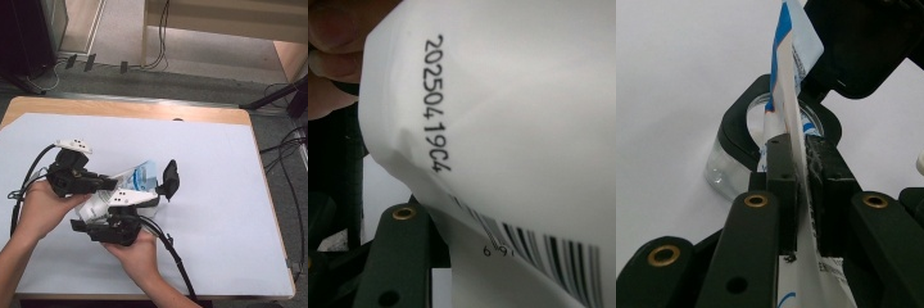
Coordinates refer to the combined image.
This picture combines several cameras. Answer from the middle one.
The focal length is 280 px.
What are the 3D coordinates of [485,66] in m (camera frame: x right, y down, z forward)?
(0.005, -0.018, 0.058)

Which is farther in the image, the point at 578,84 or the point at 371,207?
the point at 371,207

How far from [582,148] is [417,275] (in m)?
0.047

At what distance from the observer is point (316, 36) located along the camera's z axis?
0.275 ft

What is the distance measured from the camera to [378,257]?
0.072 metres

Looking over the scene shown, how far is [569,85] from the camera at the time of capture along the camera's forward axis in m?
0.050

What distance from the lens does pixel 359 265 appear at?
83 mm

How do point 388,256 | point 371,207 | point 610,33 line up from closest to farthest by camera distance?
point 610,33, point 388,256, point 371,207

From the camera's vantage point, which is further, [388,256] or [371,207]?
[371,207]

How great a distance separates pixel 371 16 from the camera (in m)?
0.086

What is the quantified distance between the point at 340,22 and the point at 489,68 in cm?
5.3

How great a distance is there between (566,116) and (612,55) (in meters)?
0.013

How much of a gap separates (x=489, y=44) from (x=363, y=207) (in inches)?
11.91

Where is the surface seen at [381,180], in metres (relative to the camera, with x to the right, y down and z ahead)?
(-0.096, 0.032, 0.341)

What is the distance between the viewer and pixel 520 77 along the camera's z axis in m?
0.054

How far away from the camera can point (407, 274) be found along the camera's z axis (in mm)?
67

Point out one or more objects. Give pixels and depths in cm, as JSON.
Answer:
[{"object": "pouch", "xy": [562, 129], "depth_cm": 5.1}]

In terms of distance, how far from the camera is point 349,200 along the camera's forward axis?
33.2cm
